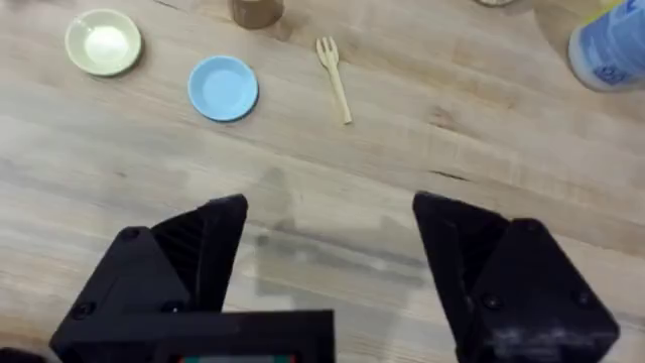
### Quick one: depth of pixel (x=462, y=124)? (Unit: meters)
0.480 m

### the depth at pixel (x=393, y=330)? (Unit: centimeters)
43.2 cm

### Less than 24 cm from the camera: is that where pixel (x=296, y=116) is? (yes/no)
No

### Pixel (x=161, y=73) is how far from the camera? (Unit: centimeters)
43.1 cm

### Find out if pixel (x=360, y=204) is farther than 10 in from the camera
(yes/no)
Yes

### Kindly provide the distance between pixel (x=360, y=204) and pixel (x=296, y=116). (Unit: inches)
5.2 in

